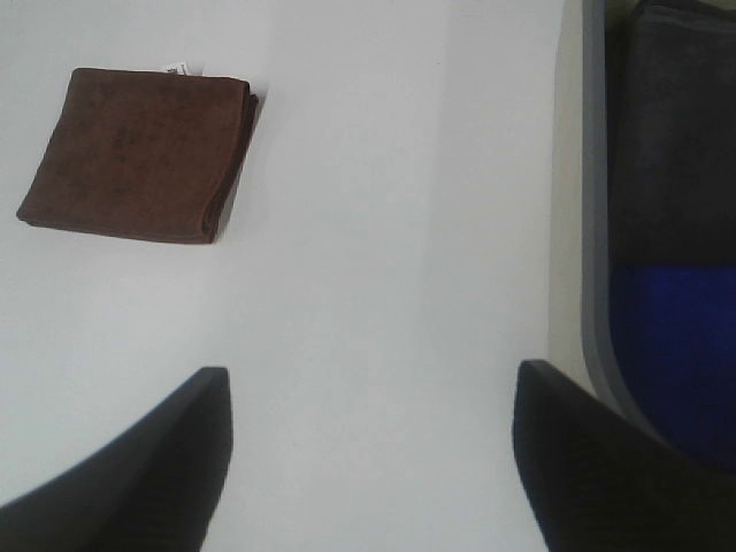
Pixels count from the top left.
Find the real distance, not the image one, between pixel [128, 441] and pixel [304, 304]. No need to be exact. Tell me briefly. Roughly 33 centimeters in a straight line.
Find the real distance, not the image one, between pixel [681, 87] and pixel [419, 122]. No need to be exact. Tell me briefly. Roughly 18 centimeters in a straight line.
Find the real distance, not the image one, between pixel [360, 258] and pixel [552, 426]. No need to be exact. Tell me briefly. Roughly 33 centimeters in a straight line.
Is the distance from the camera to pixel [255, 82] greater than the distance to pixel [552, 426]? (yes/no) yes
